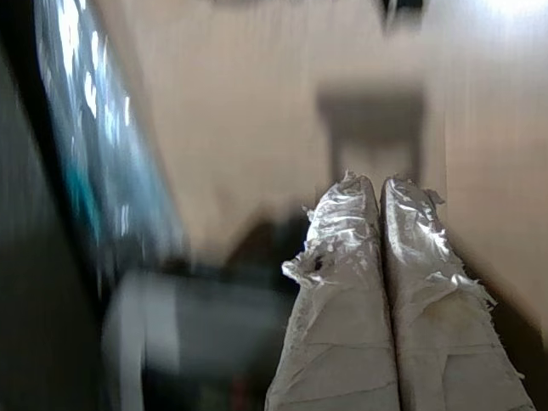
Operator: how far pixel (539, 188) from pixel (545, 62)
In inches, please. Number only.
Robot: 5.4
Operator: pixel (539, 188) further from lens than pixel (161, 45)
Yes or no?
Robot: no
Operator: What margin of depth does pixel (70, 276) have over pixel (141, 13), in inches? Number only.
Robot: 4.8
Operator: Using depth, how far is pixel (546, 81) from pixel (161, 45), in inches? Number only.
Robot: 19.9
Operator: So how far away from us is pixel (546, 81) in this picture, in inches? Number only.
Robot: 21.3
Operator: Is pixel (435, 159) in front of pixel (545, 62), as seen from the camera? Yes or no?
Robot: no
